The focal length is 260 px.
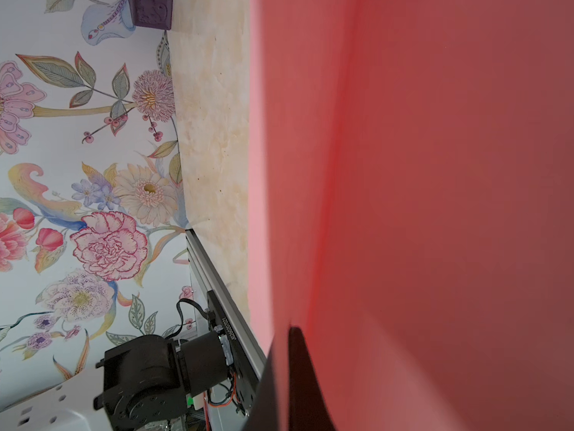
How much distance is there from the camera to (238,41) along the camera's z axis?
20.3 cm

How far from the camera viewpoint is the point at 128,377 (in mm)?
286

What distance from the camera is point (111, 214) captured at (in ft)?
1.757

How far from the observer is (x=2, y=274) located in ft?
1.558

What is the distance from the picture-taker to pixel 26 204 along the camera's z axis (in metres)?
0.460

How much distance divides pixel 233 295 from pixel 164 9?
40.8 centimetres

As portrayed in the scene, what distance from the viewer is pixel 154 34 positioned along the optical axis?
474 millimetres

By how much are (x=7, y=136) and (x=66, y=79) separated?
0.128 meters

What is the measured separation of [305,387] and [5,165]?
0.612m

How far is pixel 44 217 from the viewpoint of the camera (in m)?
0.479

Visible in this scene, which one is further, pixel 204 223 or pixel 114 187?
pixel 114 187

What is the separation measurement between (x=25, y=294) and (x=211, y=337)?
0.420 metres

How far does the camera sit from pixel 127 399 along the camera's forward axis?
27.1 centimetres

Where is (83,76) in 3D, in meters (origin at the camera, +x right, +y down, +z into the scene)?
(-0.362, -0.231, 0.443)

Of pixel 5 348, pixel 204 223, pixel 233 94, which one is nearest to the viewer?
pixel 233 94

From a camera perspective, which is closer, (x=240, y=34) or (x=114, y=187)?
(x=240, y=34)

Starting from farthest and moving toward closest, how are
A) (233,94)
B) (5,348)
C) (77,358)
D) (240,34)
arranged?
(77,358) > (5,348) > (233,94) > (240,34)

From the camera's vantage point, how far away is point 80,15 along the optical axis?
0.417 m

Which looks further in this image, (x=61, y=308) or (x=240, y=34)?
(x=61, y=308)

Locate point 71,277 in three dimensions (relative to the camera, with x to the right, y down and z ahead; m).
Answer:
(-0.442, 0.118, 0.535)

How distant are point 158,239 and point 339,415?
55.3 centimetres

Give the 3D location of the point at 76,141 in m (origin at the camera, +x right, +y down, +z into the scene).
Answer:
(-0.388, -0.129, 0.468)

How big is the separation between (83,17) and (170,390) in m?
0.552
